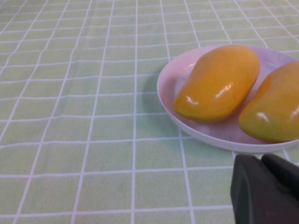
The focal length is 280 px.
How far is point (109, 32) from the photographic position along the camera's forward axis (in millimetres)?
489

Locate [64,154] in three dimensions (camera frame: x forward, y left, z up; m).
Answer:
(0.287, 0.085, -0.039)

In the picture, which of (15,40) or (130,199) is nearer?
(130,199)

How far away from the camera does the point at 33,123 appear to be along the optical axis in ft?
1.07

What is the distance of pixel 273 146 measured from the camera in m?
0.25

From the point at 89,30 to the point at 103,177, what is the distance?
0.32 m

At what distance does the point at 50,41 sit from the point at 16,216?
0.32 metres

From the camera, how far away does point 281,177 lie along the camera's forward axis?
0.305 feet

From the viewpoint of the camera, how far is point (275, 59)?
0.37 meters

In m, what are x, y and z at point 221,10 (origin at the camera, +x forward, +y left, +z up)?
(0.536, -0.139, 0.200)

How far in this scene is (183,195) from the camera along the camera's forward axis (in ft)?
0.81

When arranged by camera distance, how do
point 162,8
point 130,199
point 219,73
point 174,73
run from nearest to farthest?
point 130,199, point 219,73, point 174,73, point 162,8

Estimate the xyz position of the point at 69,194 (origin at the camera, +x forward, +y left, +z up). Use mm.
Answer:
(253, 70, -70)

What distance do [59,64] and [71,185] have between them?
0.22m

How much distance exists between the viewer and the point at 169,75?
0.36 metres

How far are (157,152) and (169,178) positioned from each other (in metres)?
0.03

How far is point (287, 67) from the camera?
0.28 m

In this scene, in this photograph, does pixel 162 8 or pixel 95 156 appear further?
pixel 162 8

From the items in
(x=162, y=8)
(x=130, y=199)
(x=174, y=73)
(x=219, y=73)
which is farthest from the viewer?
(x=162, y=8)

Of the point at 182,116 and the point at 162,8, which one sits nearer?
the point at 182,116

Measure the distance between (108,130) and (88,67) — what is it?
0.14 meters

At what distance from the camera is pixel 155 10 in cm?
55.0

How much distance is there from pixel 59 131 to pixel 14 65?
174 mm
